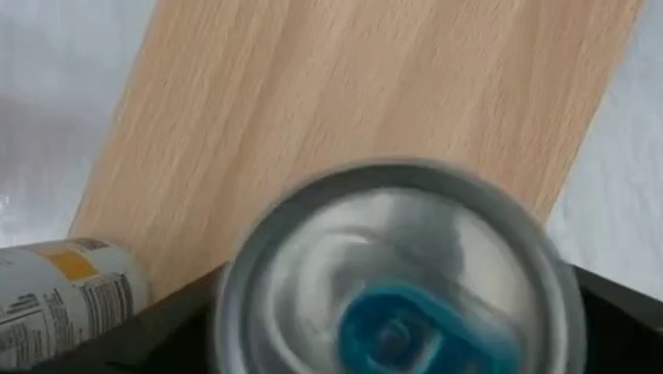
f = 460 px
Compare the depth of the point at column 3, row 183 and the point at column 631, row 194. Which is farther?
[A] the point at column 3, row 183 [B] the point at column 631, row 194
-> A
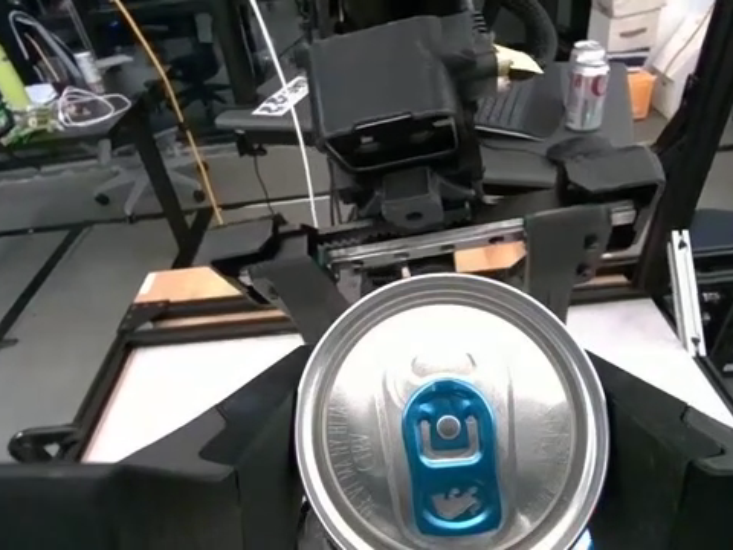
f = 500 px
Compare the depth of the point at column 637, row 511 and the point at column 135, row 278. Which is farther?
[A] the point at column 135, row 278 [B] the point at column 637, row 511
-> A
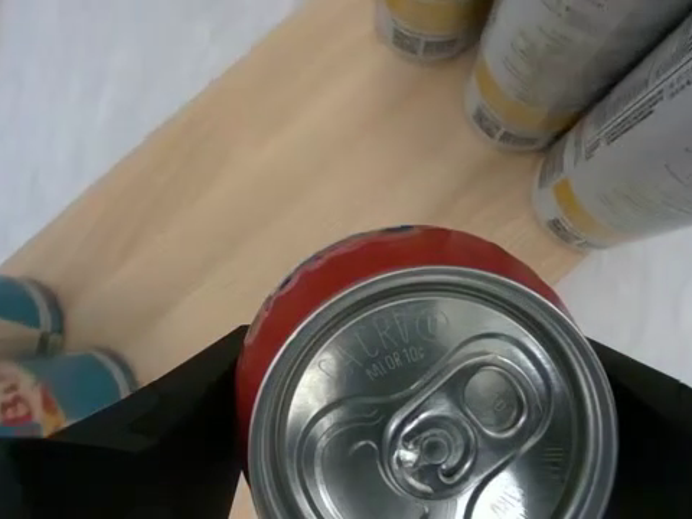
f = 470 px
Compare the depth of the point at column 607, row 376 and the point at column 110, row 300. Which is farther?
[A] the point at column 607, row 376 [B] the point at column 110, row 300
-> B
